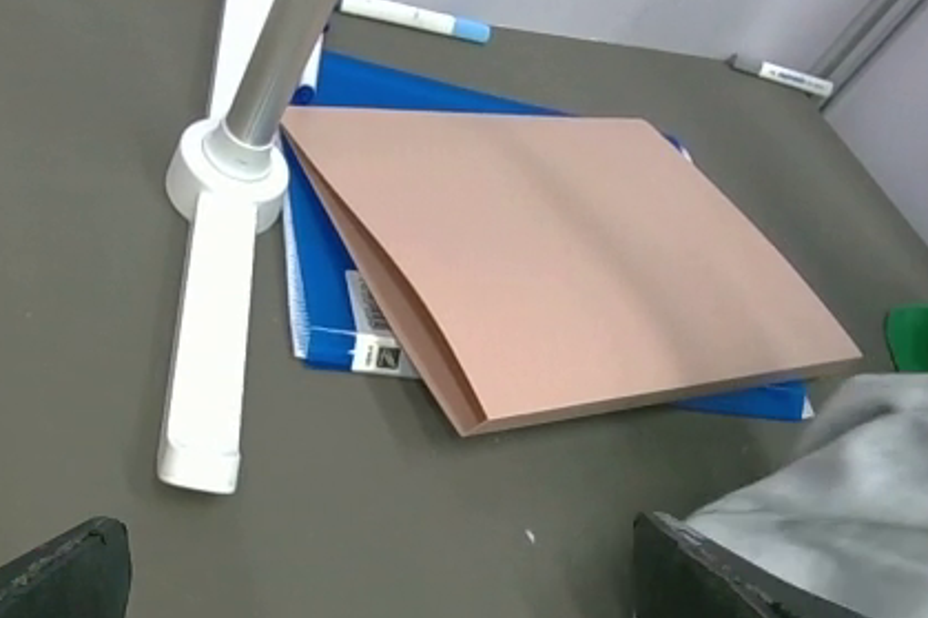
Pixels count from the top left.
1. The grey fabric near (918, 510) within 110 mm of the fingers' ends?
No.
